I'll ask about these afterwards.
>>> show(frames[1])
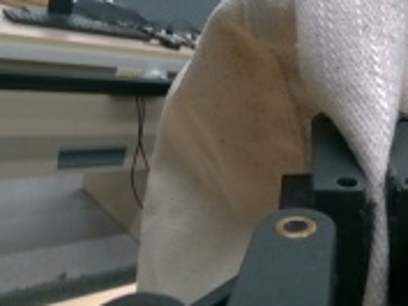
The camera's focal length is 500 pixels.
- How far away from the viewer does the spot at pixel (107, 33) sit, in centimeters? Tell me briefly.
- Close to 180 cm.
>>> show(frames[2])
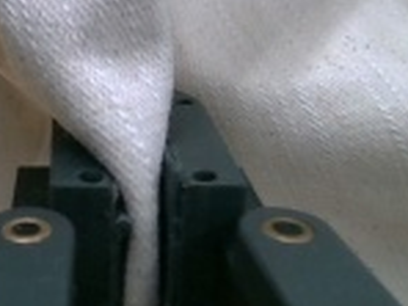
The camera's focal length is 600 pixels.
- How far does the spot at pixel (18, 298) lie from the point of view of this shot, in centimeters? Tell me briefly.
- Estimated at 6 cm.
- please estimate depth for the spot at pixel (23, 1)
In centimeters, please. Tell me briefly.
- About 8 cm.
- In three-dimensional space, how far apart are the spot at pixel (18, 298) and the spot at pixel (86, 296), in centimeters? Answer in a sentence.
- My estimate is 2 cm.
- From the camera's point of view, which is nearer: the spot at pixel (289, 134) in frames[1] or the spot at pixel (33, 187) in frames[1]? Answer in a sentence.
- The spot at pixel (289, 134) in frames[1] is closer to the camera.
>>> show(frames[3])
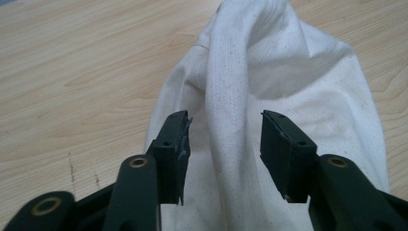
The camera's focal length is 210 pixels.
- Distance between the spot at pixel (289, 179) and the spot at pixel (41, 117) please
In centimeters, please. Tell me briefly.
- Somewhere around 25 cm.
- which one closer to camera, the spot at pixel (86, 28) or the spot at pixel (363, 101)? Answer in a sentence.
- The spot at pixel (363, 101) sits closer.
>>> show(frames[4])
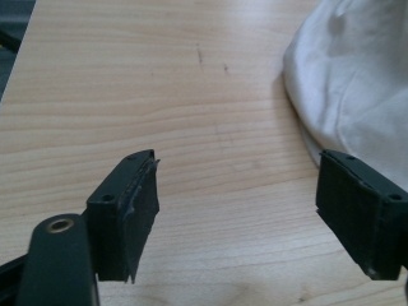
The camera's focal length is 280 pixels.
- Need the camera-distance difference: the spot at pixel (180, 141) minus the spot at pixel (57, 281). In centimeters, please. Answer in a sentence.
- It's 14 cm farther away.
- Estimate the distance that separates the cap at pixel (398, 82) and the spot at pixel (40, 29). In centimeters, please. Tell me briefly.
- Estimated: 29 cm.
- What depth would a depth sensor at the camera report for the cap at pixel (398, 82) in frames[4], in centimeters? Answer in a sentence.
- The cap at pixel (398, 82) in frames[4] sits about 17 cm away.
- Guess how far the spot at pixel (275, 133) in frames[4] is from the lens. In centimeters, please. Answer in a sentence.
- The spot at pixel (275, 133) in frames[4] sits about 20 cm away.
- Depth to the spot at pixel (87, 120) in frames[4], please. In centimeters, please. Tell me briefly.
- Looks like 19 cm.
